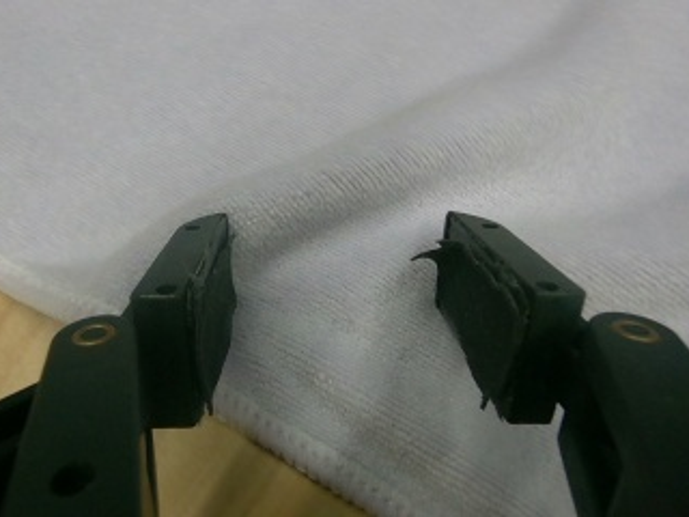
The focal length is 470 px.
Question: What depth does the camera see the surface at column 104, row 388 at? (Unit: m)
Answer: 0.058 m

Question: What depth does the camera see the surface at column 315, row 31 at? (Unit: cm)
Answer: 14.9 cm

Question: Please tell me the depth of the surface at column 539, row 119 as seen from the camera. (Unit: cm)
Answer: 12.9 cm

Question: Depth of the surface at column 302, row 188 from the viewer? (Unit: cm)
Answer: 10.7 cm

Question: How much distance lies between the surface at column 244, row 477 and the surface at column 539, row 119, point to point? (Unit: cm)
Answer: 11.5 cm

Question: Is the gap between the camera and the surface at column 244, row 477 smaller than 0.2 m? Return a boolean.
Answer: true

